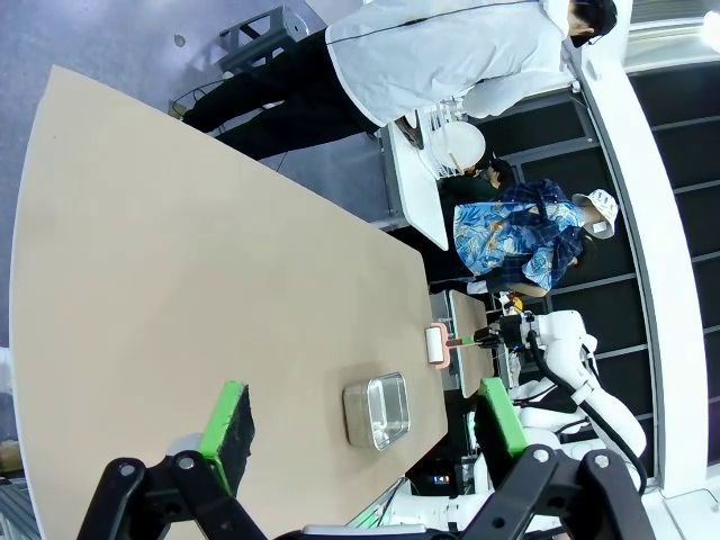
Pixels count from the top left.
The distance between the lens and the surface at (674,437) is 314 centimeters.
From the camera's viewpoint, the closer of the surface at (708,284) and the surface at (57,516) is the surface at (57,516).
The distance between the camera and the surface at (217,19) comes out to 178 centimeters.
Ranking the surface at (336,87) and the surface at (677,462) by depth, the farther comes out as the surface at (677,462).
In camera coordinates, the surface at (407,249) has a depth of 119 centimeters.
A straight line from the surface at (57,516) to the surface at (677,462) would be 493 centimeters long.
